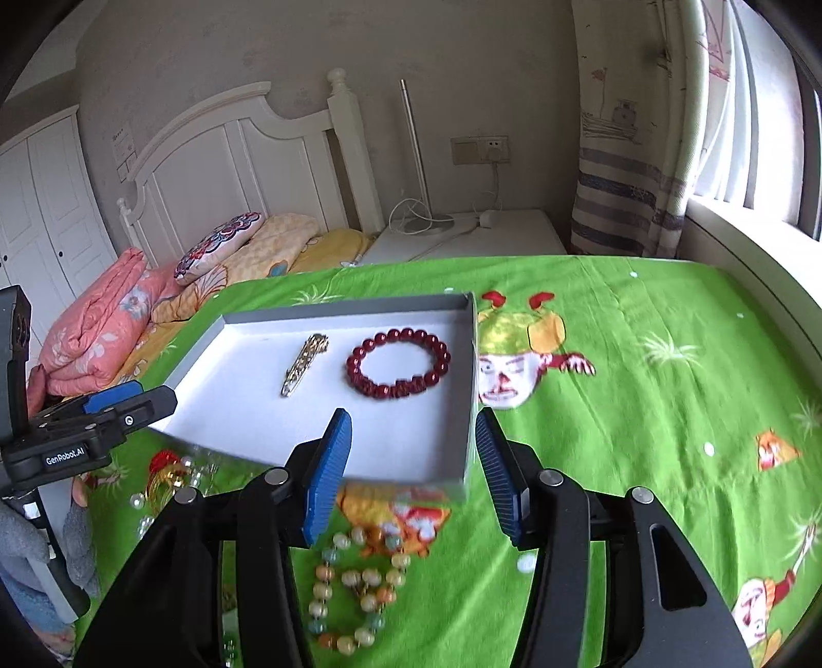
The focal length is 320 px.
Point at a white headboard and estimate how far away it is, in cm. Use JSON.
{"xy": [226, 159], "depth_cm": 91.0}
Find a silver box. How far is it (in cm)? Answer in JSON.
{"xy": [412, 448], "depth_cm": 19.2}
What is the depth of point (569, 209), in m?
0.878
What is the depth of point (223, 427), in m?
0.230
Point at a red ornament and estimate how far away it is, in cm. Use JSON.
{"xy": [400, 388], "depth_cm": 22.3}
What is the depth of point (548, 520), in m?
0.061
